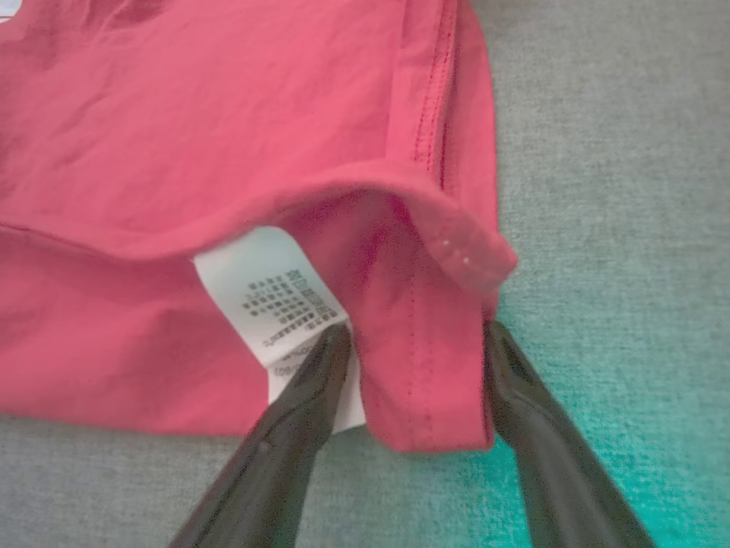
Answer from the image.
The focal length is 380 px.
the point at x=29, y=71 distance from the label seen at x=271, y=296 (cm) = 21.7
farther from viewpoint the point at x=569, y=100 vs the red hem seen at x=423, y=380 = point at x=569, y=100
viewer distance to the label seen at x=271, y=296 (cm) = 10.1
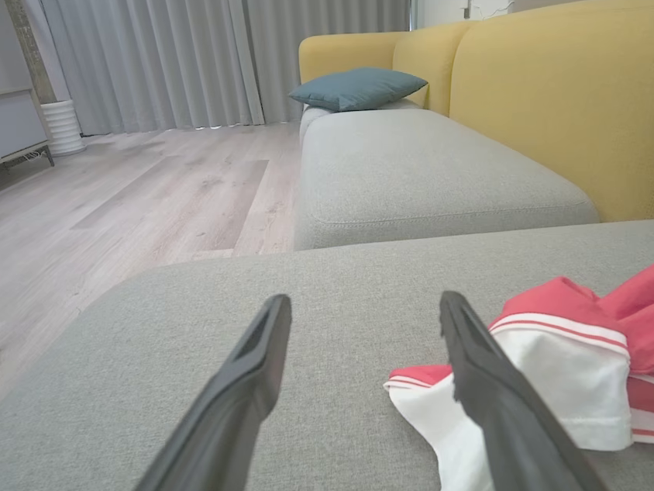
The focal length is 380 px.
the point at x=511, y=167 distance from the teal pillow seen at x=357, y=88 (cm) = 106.4
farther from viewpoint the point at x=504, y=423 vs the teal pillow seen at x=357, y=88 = teal pillow seen at x=357, y=88
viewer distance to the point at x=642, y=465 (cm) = 18.9
